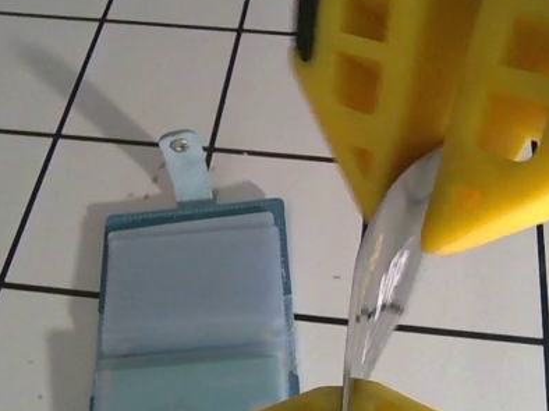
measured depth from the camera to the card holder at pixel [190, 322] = 291 mm
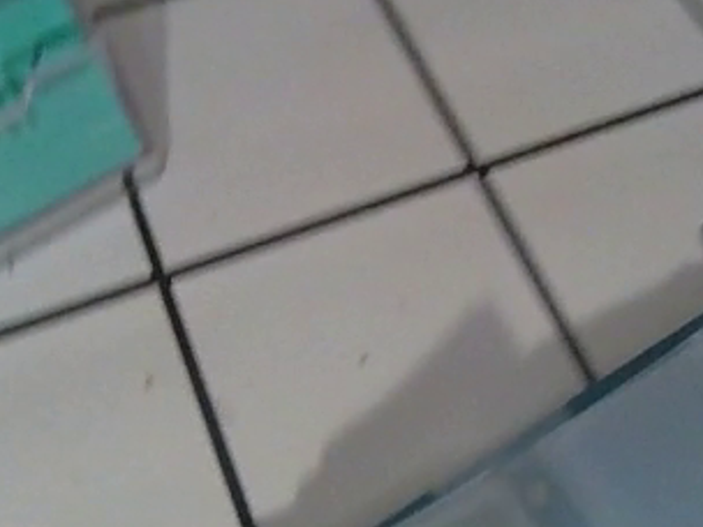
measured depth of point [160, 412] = 243 mm
